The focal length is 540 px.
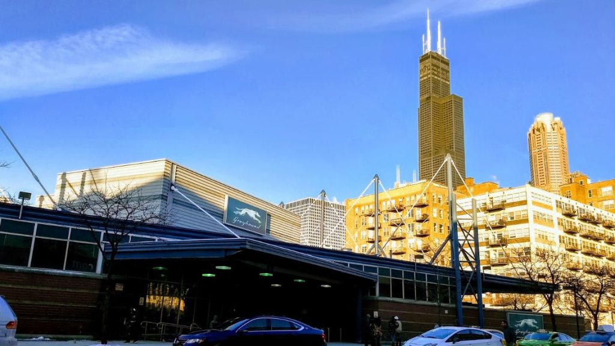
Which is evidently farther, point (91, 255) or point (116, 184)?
point (116, 184)

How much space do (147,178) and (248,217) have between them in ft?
31.8

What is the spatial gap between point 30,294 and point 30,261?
4.73ft

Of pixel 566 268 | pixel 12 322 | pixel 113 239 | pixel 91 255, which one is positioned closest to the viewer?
pixel 12 322

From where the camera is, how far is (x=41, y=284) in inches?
928

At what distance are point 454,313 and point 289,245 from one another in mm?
14957

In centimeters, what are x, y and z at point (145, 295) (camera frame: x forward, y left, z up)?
(2662, 796, -602)

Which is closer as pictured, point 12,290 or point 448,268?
point 12,290

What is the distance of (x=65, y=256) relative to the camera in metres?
24.7

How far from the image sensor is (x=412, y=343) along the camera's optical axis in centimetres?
1764

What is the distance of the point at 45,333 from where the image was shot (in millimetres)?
23234

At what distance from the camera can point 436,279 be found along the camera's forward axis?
39.7 m

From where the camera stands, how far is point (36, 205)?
1642 inches

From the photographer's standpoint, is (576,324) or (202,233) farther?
(576,324)

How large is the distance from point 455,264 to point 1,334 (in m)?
33.1

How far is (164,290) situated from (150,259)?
163 inches

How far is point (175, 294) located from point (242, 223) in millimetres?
14152

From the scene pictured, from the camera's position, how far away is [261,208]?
4494 centimetres

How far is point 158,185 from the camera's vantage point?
34.7 metres

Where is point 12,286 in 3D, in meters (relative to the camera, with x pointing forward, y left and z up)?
(22.86, 12.39, -4.79)

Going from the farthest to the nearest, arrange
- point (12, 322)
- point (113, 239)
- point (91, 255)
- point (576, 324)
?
point (576, 324), point (91, 255), point (113, 239), point (12, 322)

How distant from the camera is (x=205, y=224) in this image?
38031 mm

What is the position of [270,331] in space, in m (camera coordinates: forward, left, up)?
(16.48, 1.12, -4.80)
